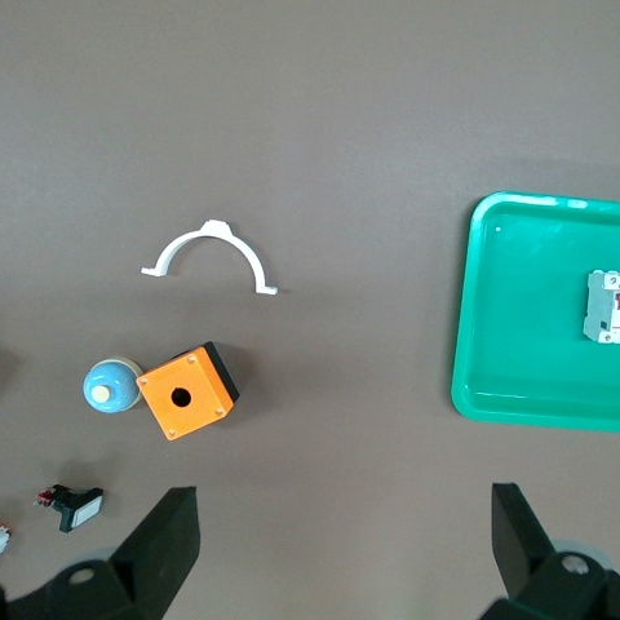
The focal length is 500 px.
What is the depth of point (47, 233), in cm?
56.8
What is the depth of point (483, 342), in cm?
59.7
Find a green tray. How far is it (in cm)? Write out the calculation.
Position in the image: (527, 367)
Edges: (595, 430), (618, 203)
Span in pixels = sqrt((618 - 595)**2 + (430 - 203)**2) = 228 px
Real span ~ 26.2 cm
Distance from the camera = focal length * real span / span in pixels = 500 * 26.2 / 228 = 57.5 cm
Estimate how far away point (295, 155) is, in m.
0.560
